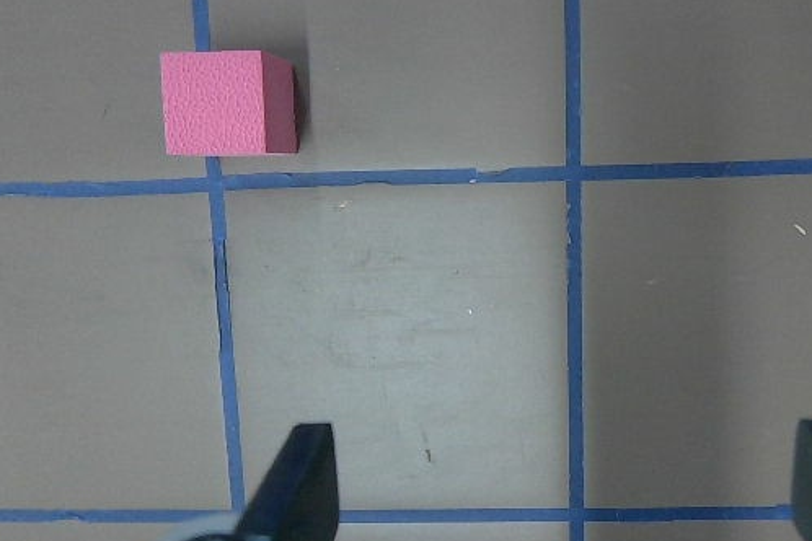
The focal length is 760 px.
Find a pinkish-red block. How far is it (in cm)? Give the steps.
Pixel: (225, 103)
Edge pixels: (162, 104), (299, 104)
Span in the image = 299 − 162 = 137 px
Actual span ≈ 8.3 cm
Distance = focal length × actual span ÷ span in the image = 760 × 8.3 ÷ 137 = 46.0 cm
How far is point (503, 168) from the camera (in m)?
0.501
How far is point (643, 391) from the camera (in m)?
0.519
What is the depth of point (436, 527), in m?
0.538
